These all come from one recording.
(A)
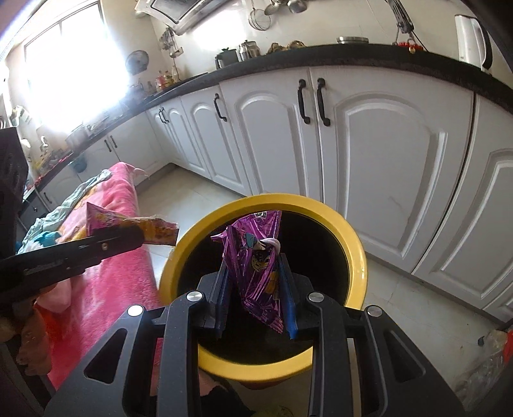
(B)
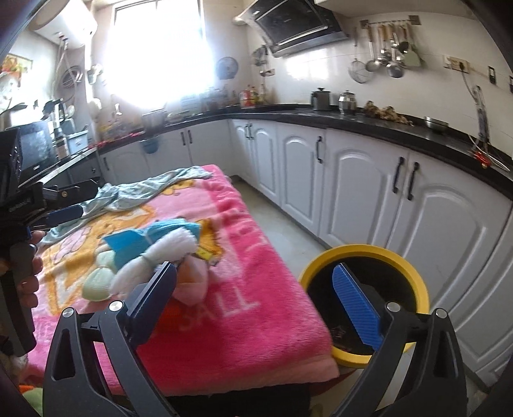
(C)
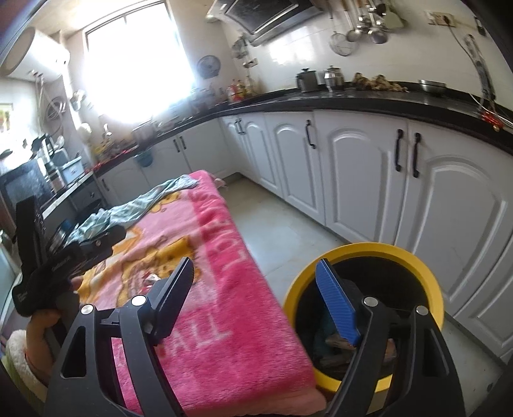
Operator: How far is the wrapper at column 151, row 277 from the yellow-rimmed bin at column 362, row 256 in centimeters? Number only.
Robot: 41.0
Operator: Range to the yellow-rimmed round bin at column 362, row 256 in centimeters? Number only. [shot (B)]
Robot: 38.9
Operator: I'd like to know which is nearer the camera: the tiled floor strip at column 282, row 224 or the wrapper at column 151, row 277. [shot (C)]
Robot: wrapper
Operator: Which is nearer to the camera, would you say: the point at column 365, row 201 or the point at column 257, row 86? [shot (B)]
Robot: point at column 365, row 201
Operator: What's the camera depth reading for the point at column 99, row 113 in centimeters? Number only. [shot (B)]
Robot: 142.4
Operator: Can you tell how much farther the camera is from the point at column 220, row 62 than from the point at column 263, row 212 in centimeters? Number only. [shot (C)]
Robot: 38.0
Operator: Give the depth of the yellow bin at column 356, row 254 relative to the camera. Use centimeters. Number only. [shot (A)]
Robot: 20.4
